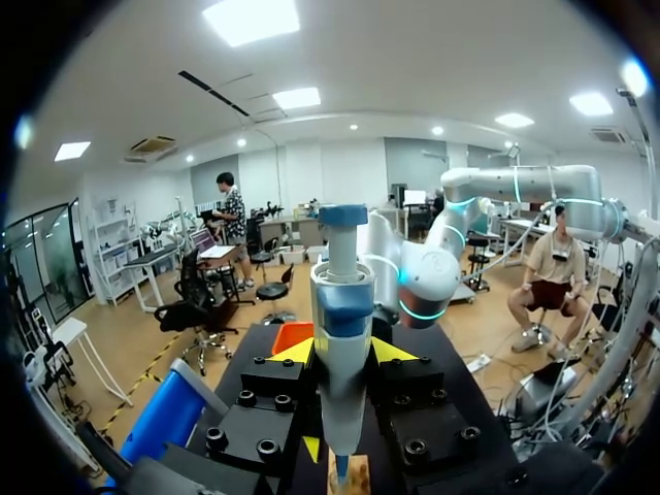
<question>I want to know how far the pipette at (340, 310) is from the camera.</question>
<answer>0.08 m</answer>
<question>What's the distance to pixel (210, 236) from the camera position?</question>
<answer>2.10 m</answer>
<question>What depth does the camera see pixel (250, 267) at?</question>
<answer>2.86 m</answer>
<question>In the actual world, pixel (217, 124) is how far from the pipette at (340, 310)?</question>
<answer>3.97 m</answer>
